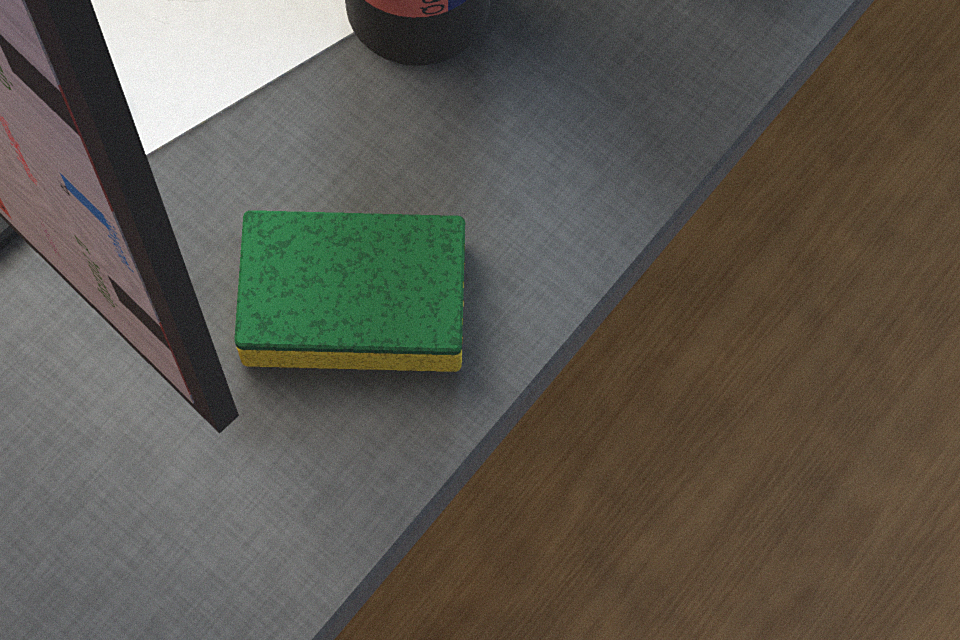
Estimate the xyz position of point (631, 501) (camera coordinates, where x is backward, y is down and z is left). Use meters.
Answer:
(-1.356, 0.131, -0.109)

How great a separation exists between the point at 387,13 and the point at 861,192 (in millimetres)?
783

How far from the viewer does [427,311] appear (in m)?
0.706

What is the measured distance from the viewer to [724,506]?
1.355 meters

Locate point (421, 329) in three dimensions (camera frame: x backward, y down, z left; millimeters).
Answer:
(-703, 4, 22)

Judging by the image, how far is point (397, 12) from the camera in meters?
0.730

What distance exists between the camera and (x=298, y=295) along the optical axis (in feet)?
2.321

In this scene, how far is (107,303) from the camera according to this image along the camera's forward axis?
0.538m

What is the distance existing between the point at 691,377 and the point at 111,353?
728mm

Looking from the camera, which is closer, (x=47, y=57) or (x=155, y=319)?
(x=47, y=57)

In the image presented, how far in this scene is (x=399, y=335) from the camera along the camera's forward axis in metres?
0.703

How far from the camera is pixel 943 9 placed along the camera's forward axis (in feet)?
4.919

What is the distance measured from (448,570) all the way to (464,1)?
674mm

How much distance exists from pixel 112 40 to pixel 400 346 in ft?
0.615

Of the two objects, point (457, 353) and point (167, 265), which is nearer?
point (167, 265)

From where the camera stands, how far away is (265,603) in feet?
2.275

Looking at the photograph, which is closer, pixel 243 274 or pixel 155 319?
pixel 155 319
